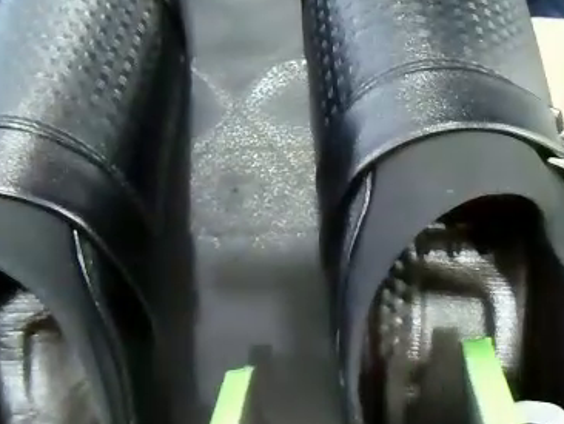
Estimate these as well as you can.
Tell me by how much the spot at (144, 111) is farther from the camera than the spot at (51, 272). I need it in centimetres. Roughly is fine. Return JSON.

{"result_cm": 5}

Tell me by how much the spot at (253, 195) is farther from the camera than the spot at (396, 124). I need it in centimetres. Roughly is fine. Return JSON.

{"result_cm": 8}

Tell me by how much the spot at (259, 221) is farther from the camera than the spot at (464, 168). I need it in centimetres. Roughly is fine. Return JSON.

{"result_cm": 9}

Work out how far the spot at (133, 5) is from the camera's viewpoint. I need it in centimetres. Roughly is fine. Return JSON.

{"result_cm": 18}

Estimate the true distance between the spot at (51, 272) and the spot at (464, 168). I need it in centimetres. Roughly is fine. Return JSON.

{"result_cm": 10}

